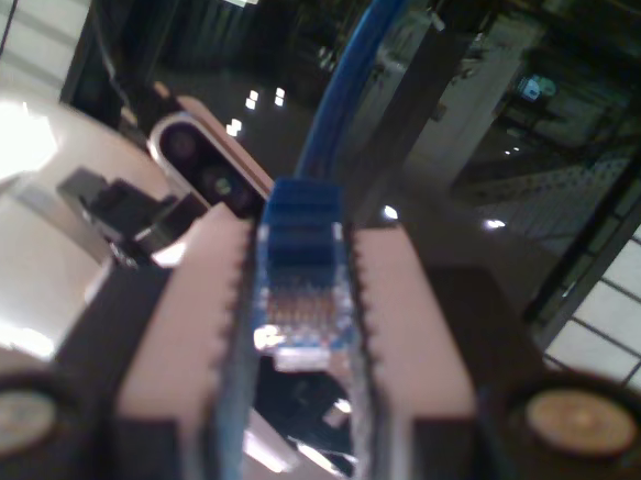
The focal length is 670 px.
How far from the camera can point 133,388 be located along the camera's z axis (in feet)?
0.259

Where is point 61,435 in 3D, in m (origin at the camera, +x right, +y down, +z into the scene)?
(-0.028, 0.021, 0.073)

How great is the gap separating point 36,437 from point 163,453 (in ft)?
0.045

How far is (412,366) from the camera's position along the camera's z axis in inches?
3.34

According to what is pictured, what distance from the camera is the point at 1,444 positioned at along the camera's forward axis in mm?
70

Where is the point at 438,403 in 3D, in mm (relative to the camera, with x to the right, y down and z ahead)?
(14, 19, 78)

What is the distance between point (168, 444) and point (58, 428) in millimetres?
13

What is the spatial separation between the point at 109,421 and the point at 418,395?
0.035 meters

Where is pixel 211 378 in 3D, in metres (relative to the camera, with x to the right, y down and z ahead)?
(-0.013, 0.016, 0.079)

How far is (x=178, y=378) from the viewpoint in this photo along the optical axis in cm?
8.1

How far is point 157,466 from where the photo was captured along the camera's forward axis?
6.9 centimetres

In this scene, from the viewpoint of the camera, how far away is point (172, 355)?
0.280ft

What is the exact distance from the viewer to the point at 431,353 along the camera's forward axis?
0.287ft

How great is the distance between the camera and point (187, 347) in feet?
0.285

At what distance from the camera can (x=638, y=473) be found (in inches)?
2.63
